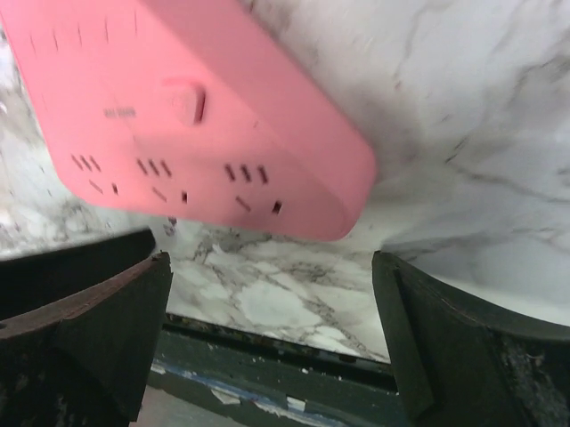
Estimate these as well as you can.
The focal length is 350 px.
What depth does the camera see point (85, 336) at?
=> 86 millimetres.
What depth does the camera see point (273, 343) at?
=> 256 millimetres.
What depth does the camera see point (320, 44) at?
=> 114 millimetres.
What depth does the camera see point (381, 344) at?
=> 187 millimetres.
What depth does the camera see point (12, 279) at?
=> 145 millimetres.
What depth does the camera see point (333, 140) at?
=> 109 millimetres.
